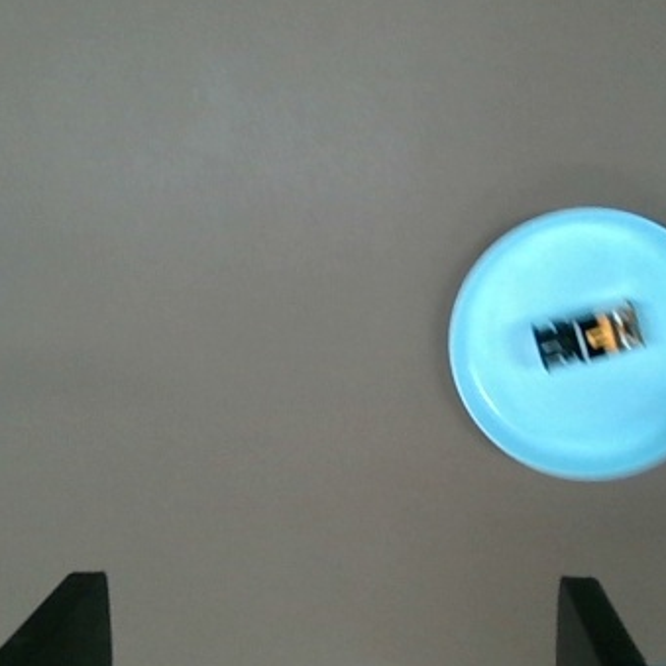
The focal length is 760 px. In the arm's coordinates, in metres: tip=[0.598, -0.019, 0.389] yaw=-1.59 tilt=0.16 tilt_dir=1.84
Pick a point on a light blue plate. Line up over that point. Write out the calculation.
Light blue plate: pixel (604, 419)
Spot straight below the gripper: (451, 347)
Error right in the picture ≈ 0.106 m
Error up in the picture ≈ -0.053 m
Picture right, in the arm's axes = (cos(yaw), sin(yaw)) = (cos(-1.59), sin(-1.59)) = (-0.019, -1.000)
Picture up, in the arm's axes = (-sin(yaw), cos(yaw)) = (1.000, -0.019)
Move = error right × picture right + error up × picture up = 0.106 × (-0.019, -1.000) + (-0.053) × (1.000, -0.019) = (-0.055, -0.105) m
Target = tip + move = (0.598, -0.019) + (-0.055, -0.105) = (0.543, -0.124) m
Distance to move = √((-0.055)² + (-0.105)²) = 0.119 m
Lined up before the move (within 0.02 m)? 0.119 ≥ 0.02, so no
